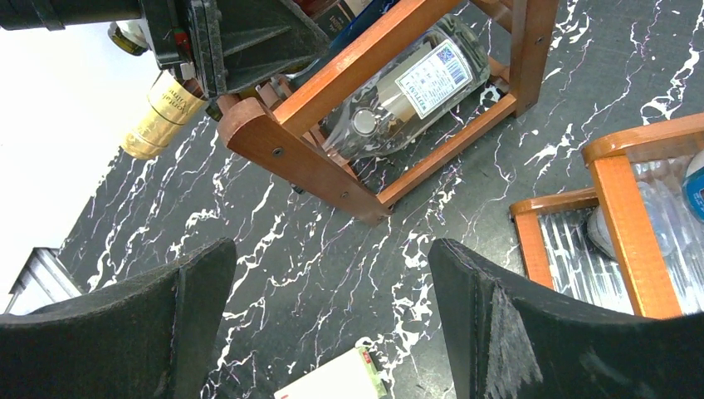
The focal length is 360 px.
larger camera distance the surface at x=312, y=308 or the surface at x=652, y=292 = surface at x=312, y=308
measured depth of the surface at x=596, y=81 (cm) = 38.2
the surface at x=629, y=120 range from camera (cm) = 36.2
